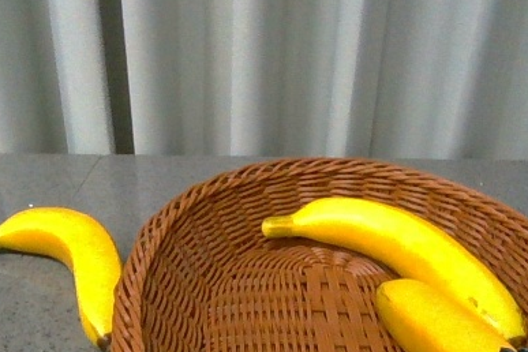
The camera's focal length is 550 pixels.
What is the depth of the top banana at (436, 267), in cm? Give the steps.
Actual size ~ 15.9 cm
Edge pixels: (301, 208), (513, 300)
Size in pixels = sqrt((513 - 301)**2 + (300 - 208)**2) = 231 px
Distance from the camera = focal length * actual size / size in pixels = 550 * 15.9 / 231 = 37.9 cm
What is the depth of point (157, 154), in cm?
64.4
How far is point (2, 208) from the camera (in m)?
0.521
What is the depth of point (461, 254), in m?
0.347
